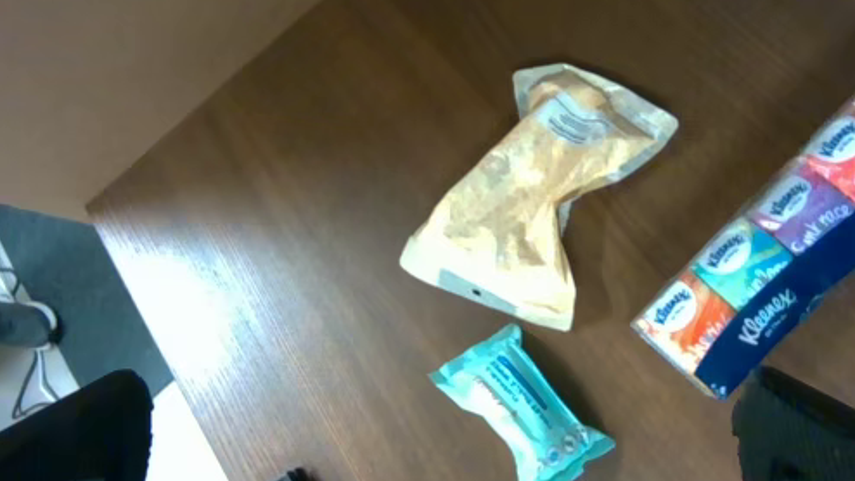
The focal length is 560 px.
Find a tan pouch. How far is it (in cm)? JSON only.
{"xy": [485, 251], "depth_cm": 44.8}
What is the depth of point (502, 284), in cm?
44.3
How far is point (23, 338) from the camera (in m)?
1.402
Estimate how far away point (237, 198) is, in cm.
54.2
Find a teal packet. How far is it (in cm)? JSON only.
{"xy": [492, 381], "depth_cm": 40.8}
